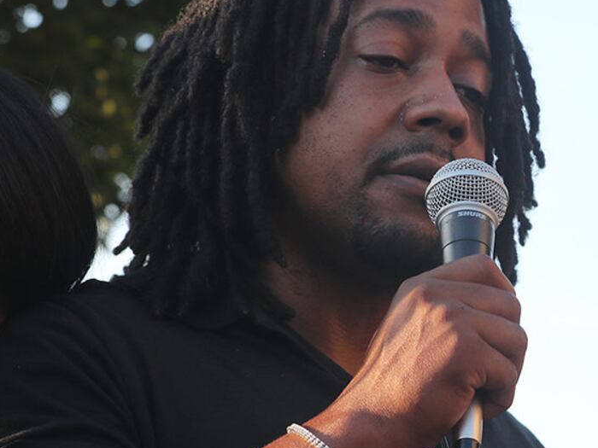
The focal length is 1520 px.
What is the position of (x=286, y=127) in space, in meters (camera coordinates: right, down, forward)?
(-0.03, -0.20, 3.14)

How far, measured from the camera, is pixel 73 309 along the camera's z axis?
106 inches

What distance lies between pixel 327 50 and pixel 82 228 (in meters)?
0.64

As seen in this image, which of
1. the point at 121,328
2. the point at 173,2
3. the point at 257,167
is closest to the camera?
the point at 121,328

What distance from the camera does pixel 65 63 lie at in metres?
6.66

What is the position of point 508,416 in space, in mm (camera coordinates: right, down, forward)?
(464, 425, 3340)

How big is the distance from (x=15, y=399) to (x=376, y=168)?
90cm

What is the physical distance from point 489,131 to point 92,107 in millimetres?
3783

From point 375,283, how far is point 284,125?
39cm

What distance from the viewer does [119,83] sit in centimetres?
691

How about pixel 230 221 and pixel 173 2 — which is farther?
pixel 173 2

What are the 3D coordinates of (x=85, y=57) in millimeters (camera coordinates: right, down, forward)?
(-940, -735, 6791)

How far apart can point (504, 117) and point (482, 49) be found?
22cm

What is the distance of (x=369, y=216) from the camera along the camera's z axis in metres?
2.95

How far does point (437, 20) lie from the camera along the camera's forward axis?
10.4 ft

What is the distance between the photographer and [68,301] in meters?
2.71

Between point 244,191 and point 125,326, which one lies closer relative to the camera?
point 125,326

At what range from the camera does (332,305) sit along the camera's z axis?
3050 millimetres

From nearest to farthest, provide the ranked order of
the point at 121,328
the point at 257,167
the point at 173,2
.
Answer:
the point at 121,328 < the point at 257,167 < the point at 173,2

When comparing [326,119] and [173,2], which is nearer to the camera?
[326,119]

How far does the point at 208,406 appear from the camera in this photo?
2.59m

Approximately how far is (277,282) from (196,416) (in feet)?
1.88

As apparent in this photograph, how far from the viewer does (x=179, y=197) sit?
130 inches
